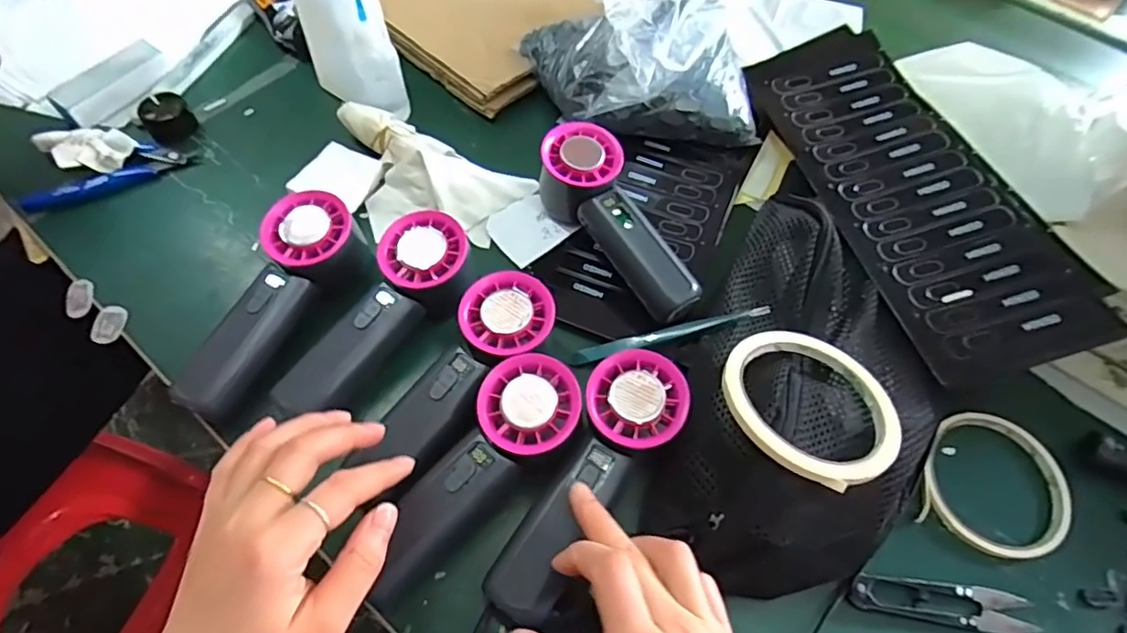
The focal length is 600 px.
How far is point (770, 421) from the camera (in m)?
0.33
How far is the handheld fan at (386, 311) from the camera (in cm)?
38.8
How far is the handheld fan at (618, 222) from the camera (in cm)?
42.6
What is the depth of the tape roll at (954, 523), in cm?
36.7
